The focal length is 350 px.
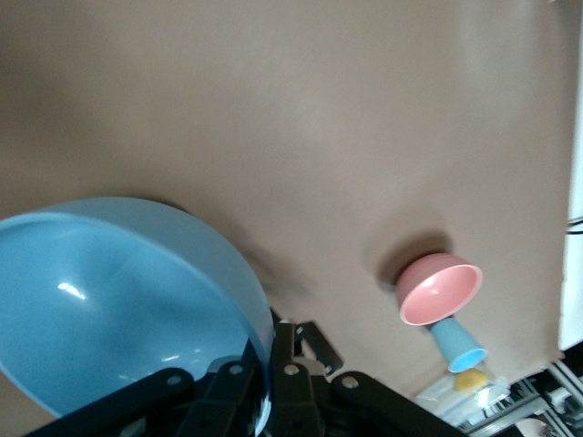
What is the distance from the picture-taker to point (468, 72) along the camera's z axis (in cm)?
37.0

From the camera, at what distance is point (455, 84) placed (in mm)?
374

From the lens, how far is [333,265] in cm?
49.7

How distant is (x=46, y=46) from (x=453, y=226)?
0.515 m

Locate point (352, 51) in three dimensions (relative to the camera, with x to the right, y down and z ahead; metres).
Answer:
(0.053, -0.156, 0.320)

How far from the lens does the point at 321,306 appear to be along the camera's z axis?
0.549 metres

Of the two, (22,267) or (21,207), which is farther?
(21,207)

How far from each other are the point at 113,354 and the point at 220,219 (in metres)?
0.219

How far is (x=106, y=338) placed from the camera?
182 mm

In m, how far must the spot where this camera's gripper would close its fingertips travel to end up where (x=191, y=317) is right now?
0.055

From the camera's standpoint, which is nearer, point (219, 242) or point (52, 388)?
point (219, 242)

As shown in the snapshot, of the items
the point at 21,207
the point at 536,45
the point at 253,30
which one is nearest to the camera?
the point at 253,30

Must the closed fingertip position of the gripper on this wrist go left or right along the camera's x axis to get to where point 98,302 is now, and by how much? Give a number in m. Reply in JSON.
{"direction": "left", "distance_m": 0.089}

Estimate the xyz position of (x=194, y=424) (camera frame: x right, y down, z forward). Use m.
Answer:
(-0.024, 0.049, 0.085)

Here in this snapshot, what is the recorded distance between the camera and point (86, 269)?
6.67 inches

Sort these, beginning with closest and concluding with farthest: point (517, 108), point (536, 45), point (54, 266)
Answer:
point (54, 266), point (536, 45), point (517, 108)

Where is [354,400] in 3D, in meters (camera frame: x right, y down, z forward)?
(0.018, 0.052, 0.102)

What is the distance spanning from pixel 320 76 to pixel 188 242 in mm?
256

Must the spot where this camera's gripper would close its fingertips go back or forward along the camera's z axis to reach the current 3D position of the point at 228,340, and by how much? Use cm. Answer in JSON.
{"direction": "forward", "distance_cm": 2.5}

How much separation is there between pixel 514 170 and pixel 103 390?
21.07 inches

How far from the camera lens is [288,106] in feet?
1.095

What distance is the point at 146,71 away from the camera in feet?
0.918

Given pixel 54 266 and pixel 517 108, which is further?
pixel 517 108

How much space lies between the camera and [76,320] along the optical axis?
0.172 metres

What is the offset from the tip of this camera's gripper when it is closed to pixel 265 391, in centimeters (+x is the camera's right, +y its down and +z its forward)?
(0.0, 0.1, -3.3)

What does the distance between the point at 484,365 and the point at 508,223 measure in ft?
1.861
